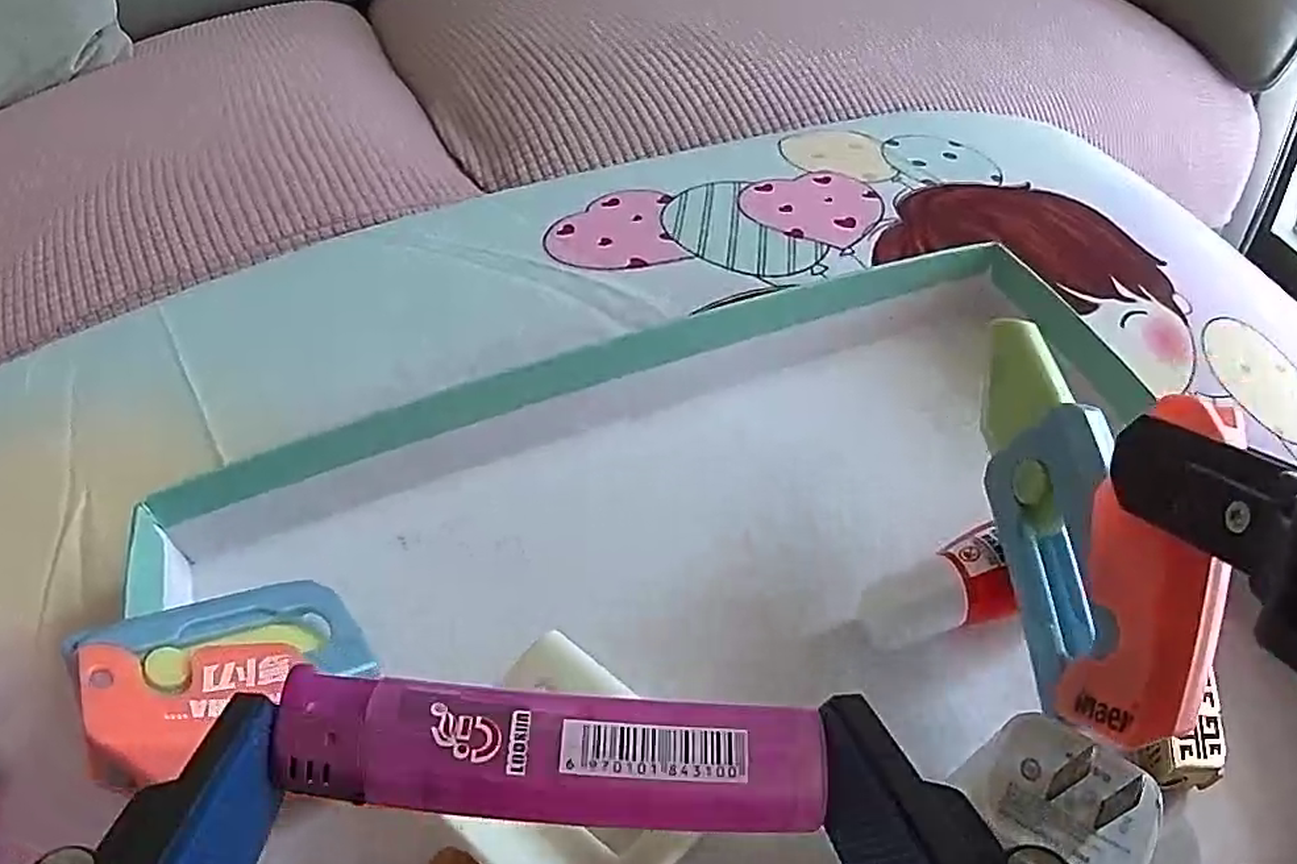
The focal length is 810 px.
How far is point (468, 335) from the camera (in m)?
0.275
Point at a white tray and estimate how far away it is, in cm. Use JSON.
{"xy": [545, 390], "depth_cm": 22.5}
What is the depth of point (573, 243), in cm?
30.6
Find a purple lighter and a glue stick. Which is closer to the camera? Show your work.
Purple lighter: pixel (552, 751), depth: about 10.5 cm
Glue stick: pixel (934, 594), depth: about 17.6 cm
Depths: 10.5 < 17.6
Closer to the camera: purple lighter
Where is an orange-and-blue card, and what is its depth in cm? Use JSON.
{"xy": [210, 665], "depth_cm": 16.2}
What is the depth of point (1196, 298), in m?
0.249
